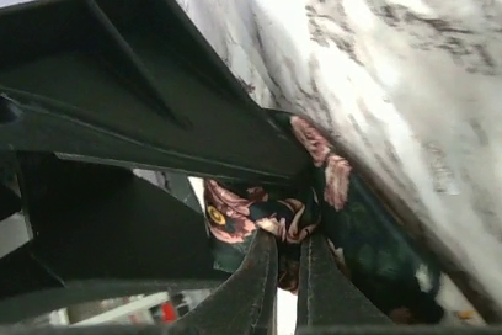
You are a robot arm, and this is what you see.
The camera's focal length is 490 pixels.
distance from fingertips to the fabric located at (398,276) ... 45mm.
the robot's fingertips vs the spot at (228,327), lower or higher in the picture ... Higher.
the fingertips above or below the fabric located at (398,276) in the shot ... Above.
